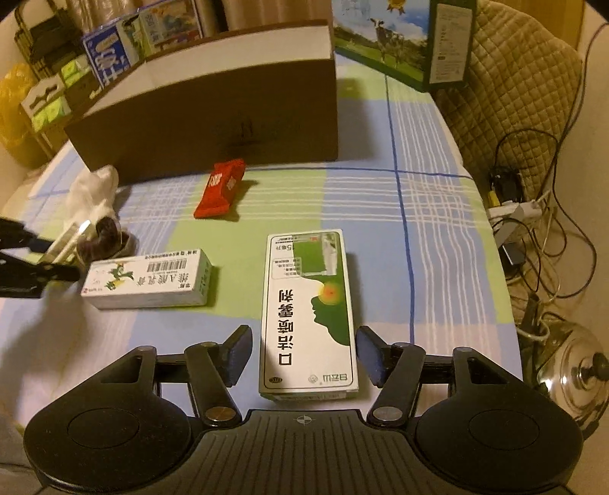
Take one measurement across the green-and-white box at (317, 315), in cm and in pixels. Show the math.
Actual span: about 5.6 cm
Edges: (261, 319), (352, 313)
Span in pixels = sqrt((352 - 261)^2 + (319 - 313)^2) = 91 px
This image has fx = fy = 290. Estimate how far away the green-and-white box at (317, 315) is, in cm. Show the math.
Depth = focal length * actual span / span in pixels = 290 * 5.6 / 91 = 17.8 cm
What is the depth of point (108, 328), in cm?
21.0
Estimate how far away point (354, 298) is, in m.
0.21
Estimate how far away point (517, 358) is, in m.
0.16
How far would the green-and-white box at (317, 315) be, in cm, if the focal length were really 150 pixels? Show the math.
Depth = focal length * actual span / span in pixels = 150 * 5.6 / 91 = 9.2 cm
